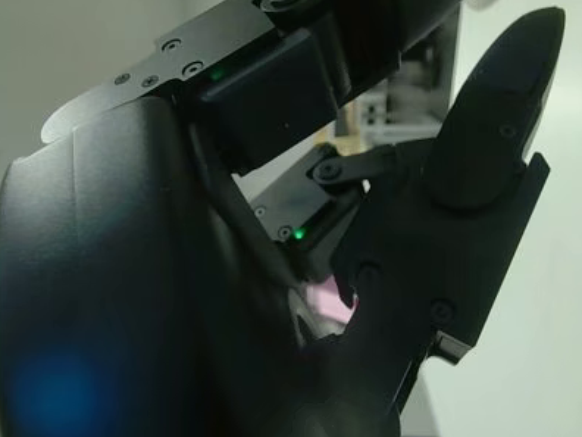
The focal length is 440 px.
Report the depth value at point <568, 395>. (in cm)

31.5 cm from the camera.

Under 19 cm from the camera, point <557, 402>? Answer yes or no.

no

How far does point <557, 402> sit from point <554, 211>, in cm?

Around 15.2 cm, point to point.

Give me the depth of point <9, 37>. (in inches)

I'd say 121.0 in.

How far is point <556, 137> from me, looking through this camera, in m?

That's 0.328 m.

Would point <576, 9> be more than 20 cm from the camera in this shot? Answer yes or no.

yes

